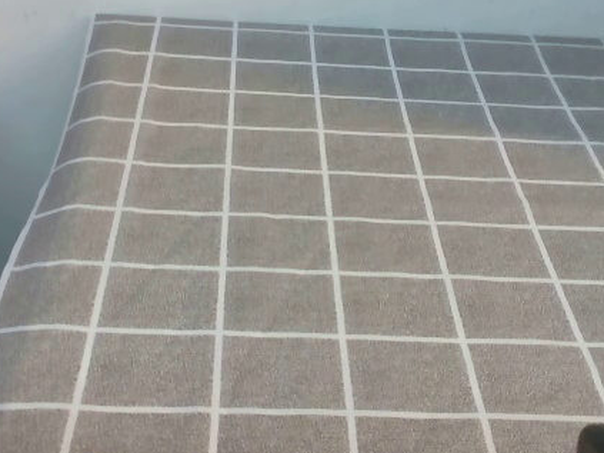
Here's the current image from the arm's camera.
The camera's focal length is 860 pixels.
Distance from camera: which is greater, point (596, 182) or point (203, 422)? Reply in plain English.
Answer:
Point (596, 182) is further.
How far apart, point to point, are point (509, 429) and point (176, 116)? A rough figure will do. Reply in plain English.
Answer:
Just about 272mm.
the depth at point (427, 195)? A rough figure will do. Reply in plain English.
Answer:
I'd estimate 456mm.
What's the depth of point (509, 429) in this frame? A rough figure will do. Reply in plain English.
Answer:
328mm or so.
